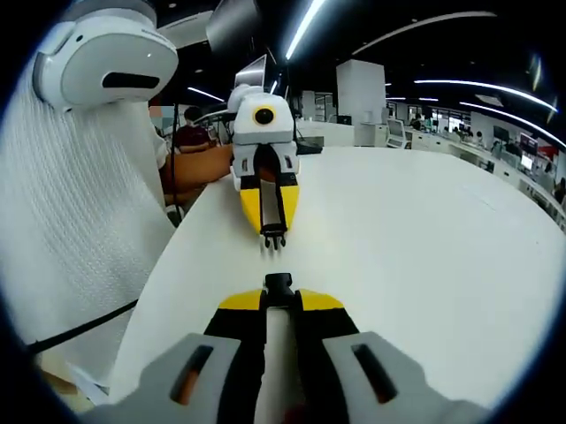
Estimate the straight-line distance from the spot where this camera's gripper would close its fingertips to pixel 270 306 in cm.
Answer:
2.5

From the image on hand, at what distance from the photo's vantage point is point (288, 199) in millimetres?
185

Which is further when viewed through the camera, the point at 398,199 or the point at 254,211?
the point at 398,199

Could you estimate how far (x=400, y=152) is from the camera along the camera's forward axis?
1.967 ft

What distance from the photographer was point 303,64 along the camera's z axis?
163.96 inches

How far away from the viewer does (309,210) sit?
0.783 ft

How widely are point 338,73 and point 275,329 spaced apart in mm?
5981

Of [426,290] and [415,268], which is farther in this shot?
[415,268]

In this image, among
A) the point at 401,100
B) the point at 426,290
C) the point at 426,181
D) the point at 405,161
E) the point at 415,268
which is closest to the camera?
the point at 426,290

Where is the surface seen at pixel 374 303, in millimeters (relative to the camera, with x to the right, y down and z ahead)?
(66, 66, 111)

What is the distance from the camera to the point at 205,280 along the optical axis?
13.8 centimetres

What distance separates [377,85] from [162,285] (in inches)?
214.95

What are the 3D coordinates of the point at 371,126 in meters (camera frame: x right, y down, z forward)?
(2.169, -2.086, 3.838)

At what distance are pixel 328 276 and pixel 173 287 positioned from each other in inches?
5.07

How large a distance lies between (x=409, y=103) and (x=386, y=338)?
6.353 m

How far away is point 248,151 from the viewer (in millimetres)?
218

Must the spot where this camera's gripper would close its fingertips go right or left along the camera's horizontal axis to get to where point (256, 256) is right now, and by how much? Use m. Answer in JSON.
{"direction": "left", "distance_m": 0.035}

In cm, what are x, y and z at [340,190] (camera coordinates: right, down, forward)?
(9.4, -3.6, 29.5)

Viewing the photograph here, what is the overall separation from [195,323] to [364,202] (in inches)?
9.93

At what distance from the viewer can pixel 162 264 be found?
15.2 cm

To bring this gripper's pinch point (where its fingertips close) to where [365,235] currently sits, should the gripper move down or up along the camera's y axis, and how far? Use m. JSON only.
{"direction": "up", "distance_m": 0.031}

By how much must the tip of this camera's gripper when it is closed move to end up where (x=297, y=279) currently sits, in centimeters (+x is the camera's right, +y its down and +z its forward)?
(0.0, -0.3, 1.2)

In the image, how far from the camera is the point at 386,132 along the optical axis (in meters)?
3.097

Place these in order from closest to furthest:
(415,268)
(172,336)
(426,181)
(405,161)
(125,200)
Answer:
(172,336)
(415,268)
(125,200)
(426,181)
(405,161)

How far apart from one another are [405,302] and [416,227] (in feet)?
0.402

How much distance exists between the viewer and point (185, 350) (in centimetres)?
4.8

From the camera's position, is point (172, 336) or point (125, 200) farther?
point (125, 200)
